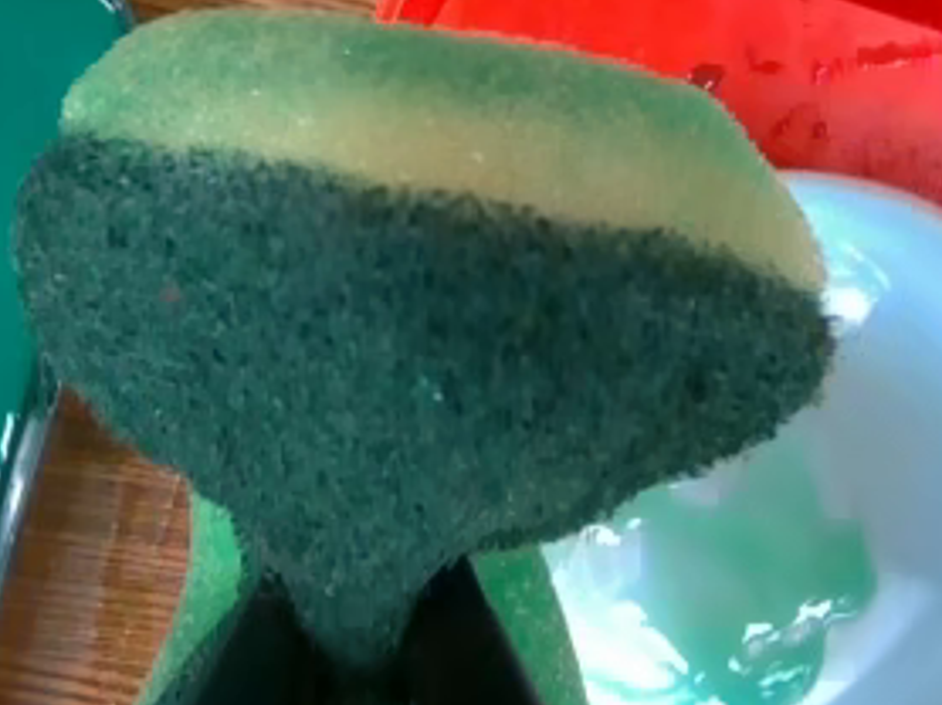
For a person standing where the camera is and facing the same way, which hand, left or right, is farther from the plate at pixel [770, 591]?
left
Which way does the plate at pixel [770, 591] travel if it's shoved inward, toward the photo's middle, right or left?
left
